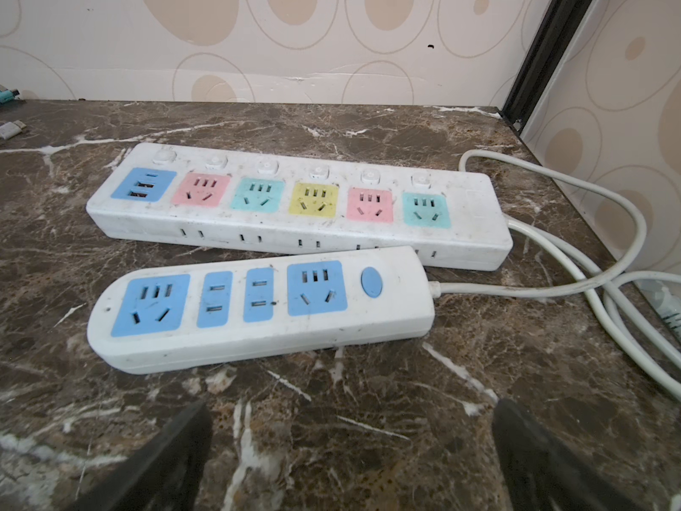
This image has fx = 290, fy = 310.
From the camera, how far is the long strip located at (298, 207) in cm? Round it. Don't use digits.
twenty-one centimetres

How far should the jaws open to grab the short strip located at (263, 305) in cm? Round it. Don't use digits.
six centimetres

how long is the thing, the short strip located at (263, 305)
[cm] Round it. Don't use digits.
nineteen centimetres

